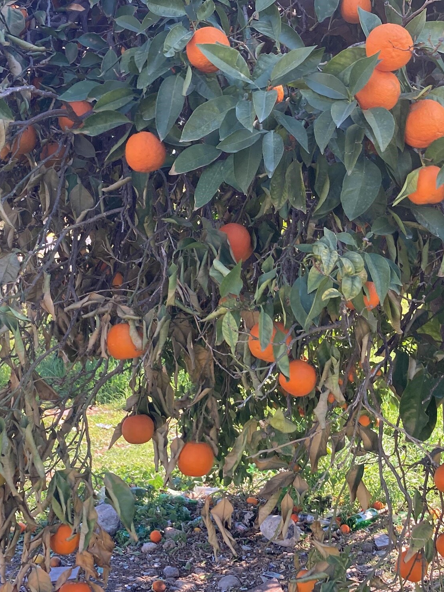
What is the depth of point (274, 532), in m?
3.305
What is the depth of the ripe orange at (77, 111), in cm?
140.3
